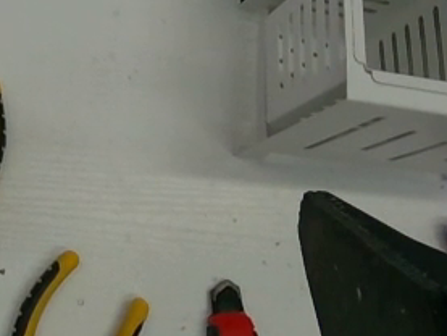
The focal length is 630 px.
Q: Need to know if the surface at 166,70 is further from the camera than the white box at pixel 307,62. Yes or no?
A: yes
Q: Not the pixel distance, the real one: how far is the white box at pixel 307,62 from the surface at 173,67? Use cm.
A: 10.3 cm or so.
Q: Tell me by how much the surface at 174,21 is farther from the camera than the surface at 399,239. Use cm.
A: 31.0 cm more distance.
